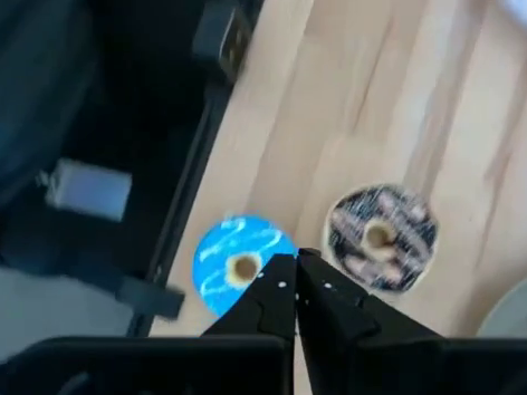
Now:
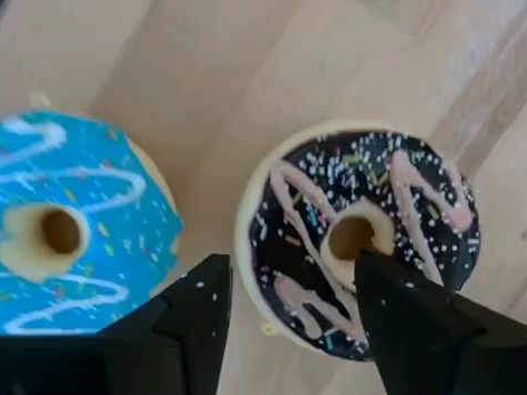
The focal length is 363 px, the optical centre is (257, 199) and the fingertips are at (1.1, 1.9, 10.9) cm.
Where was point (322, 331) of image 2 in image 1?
[374, 280]
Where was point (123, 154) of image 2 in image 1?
[268, 224]
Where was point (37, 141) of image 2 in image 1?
[234, 229]
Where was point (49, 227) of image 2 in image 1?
[239, 266]
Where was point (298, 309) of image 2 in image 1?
[360, 270]
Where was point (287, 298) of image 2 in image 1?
[354, 266]
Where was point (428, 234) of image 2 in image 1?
[408, 224]
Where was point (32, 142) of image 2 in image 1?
[232, 230]
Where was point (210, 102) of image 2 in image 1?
[296, 193]
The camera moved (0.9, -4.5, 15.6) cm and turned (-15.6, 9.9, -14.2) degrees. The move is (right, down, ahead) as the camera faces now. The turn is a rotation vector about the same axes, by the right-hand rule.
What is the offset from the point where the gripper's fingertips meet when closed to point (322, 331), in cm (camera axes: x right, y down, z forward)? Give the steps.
Match in image 1: (374, 280)
Lens distortion: small
Corrected for the turn = (374, 280) rotated by (15.6, -9.9, 14.2) degrees = (296, 196)
Shift in y = 196 - 331 = -135 px
Pixels from centre = 196 - 199 = -3 px
Depth = (focal length * move down - pixels from centre * move ahead) / shift = (363 * (-4.5) - (-3) * 15.6) / (-135) = (-1633.5 - (-46.8)) / (-135) = -1586.7 / (-135) = 11.8 cm
Right of the camera = (x - centre x) * depth / focal length = (322 - 257) * 11.8 / 363 = 2.1 cm
Down from the camera = (y - centre y) * depth / focal length = (331 - 199) * 11.8 / 363 = 4.3 cm
From the fingertips = (right, down, depth) - fingertips = (2.1, 4.3, 11.8) - (1.1, 1.9, 10.9) = (1.0, 2.4, 0.9) cm
Would the fingertips close on that exact spot? no
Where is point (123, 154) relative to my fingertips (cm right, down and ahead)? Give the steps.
Match in image 1: (268, 224)
Lens distortion: small
Corrected for the turn = (268, 224) rotated by (15.6, -9.9, 14.2) degrees = (211, 119)
Shift in x = 211 - 123 = 88 px
Pixels from centre = 211 - 257 = -46 px
Depth = (focal length * move right - pixels from centre * move ahead) / shift = (363 * 0.9 - (-46) * 15.6) / 88 = (326.7 - (-717.6)) / 88 = 1044.3 / 88 = 11.9 cm
Right of the camera = (x - centre x) * depth / focal length = (123 - 257) * 11.9 / 363 = -4.4 cm
Down from the camera = (y - centre y) * depth / focal length = (154 - 199) * 11.9 / 363 = -1.5 cm
From the fingertips = (right, down, depth) - fingertips = (-4.4, -1.5, 11.9) - (1.1, 1.9, 10.9) = (-5.5, -3.4, 1.0) cm
Would the fingertips close on that exact spot? no
